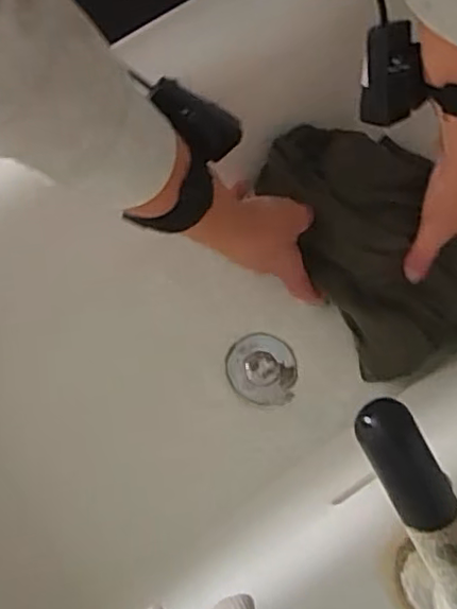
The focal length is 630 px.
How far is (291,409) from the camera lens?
1.914ft

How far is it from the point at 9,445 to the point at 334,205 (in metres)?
0.334

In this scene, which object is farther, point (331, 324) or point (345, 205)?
point (331, 324)

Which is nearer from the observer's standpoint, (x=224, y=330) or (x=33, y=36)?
(x=33, y=36)

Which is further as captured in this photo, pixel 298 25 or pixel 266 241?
pixel 298 25

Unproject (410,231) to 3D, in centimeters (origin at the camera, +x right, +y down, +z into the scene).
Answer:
(14.4, -6.0, 51.8)

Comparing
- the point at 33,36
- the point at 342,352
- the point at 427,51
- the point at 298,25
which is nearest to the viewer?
the point at 33,36

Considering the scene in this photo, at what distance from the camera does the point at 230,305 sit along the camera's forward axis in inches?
23.13

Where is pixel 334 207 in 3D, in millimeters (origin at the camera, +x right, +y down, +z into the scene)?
(86, -82, 530)

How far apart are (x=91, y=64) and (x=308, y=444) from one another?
38.7 cm

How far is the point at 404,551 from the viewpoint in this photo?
0.430 metres

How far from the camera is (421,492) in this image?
321 millimetres

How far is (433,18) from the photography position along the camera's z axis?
0.383 metres

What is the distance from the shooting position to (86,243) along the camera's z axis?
565 millimetres

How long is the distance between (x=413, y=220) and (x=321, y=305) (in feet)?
0.360

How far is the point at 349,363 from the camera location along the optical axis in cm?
58.2

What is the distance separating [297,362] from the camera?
0.587 m

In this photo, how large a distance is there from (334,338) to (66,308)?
0.797ft

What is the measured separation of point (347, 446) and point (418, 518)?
255 mm

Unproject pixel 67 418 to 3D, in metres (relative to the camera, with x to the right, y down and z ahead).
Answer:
(-0.141, 0.098, 0.543)

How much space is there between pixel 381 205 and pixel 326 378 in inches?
6.42

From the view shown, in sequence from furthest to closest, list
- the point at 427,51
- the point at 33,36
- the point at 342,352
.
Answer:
1. the point at 342,352
2. the point at 427,51
3. the point at 33,36

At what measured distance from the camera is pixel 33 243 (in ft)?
1.786
